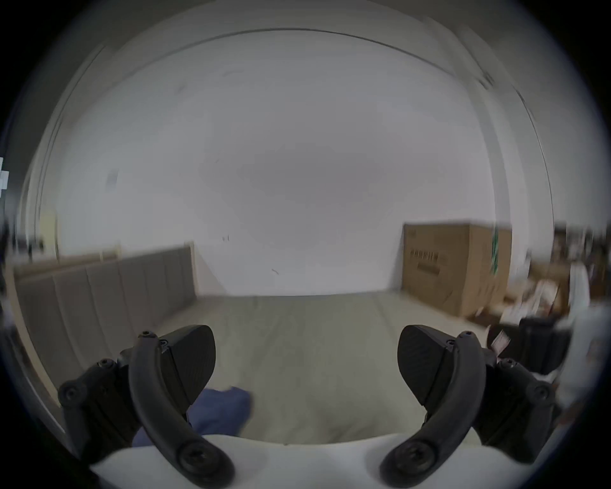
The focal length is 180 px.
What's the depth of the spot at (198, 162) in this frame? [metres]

1.087 m

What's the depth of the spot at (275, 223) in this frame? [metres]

1.158 m

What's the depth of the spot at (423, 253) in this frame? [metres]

0.982 m

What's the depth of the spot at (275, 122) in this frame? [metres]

1.103 m

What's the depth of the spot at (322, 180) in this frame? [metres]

1.156 m

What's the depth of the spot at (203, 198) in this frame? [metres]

1.110 m

